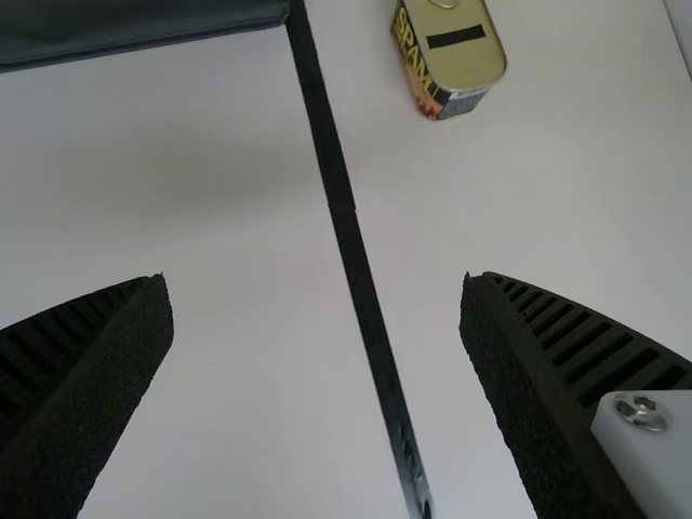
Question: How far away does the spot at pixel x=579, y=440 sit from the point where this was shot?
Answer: 6.2 centimetres

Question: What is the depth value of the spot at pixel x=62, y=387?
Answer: 7.2 centimetres

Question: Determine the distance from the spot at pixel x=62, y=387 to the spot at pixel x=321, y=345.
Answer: 23.3 centimetres

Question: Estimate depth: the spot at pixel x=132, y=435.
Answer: 28.0 centimetres

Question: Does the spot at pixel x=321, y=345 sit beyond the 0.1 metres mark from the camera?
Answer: yes

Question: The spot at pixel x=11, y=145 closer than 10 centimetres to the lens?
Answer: no

